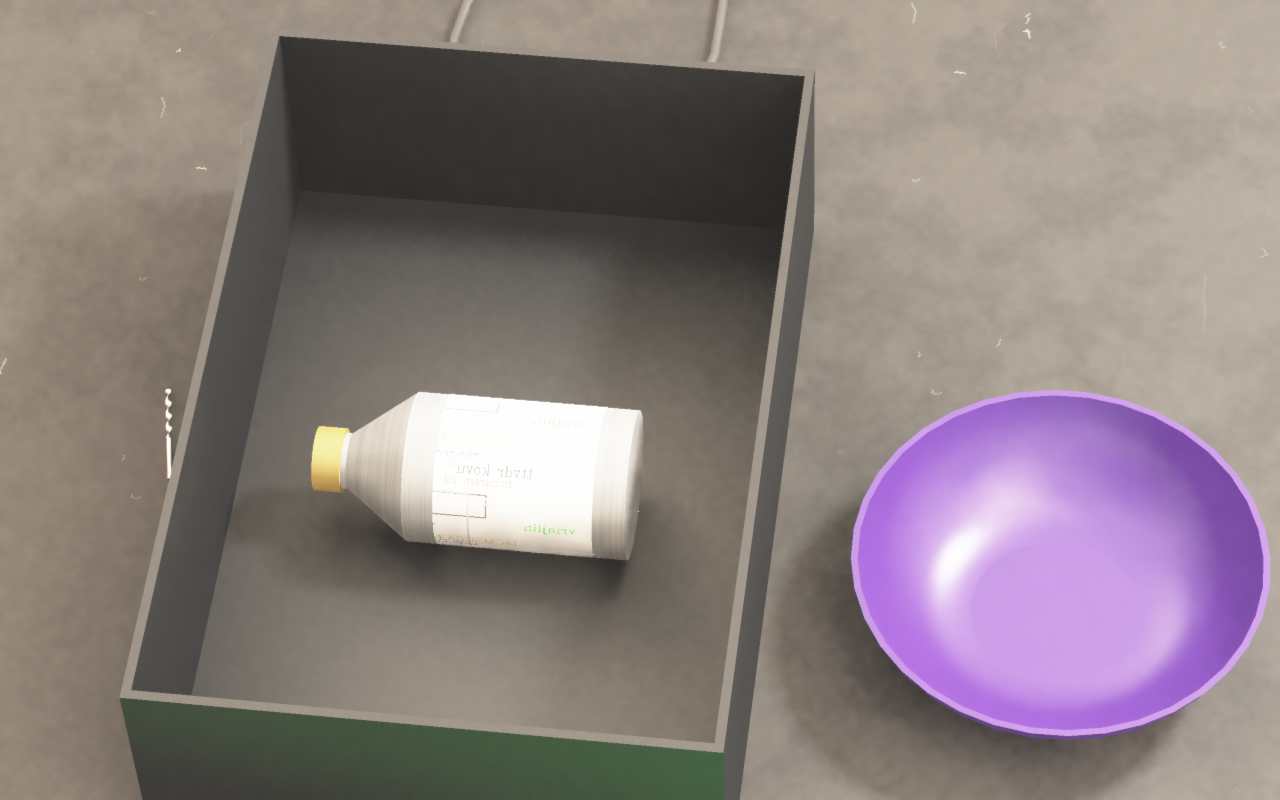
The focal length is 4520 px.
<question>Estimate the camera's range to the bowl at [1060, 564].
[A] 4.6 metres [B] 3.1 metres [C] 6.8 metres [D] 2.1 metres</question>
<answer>D</answer>
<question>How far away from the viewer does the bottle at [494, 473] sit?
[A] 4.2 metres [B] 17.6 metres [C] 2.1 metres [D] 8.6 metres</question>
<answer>C</answer>
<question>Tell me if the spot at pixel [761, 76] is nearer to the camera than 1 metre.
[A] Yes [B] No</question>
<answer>B</answer>
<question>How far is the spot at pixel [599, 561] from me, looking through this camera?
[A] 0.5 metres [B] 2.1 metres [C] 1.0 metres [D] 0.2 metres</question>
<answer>B</answer>
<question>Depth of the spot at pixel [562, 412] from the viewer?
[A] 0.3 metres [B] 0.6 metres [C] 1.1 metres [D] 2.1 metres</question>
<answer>D</answer>
